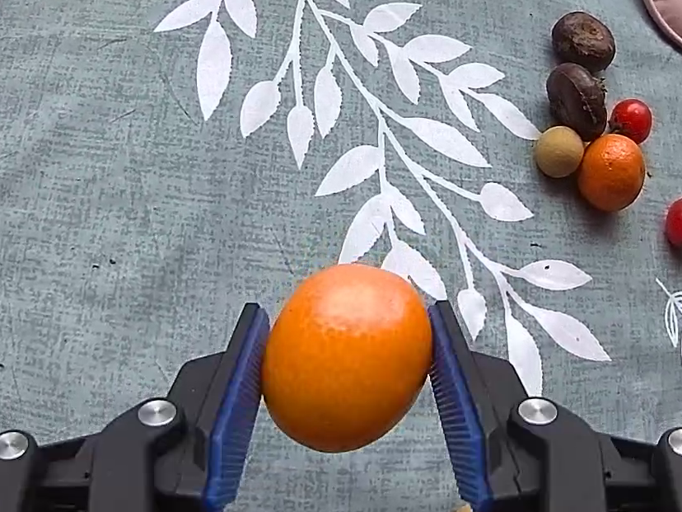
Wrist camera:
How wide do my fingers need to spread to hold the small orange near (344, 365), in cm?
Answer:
3.5 cm.
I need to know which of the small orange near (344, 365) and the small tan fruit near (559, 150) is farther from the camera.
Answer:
The small tan fruit.
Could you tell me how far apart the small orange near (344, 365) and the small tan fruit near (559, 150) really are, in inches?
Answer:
7.2 in.
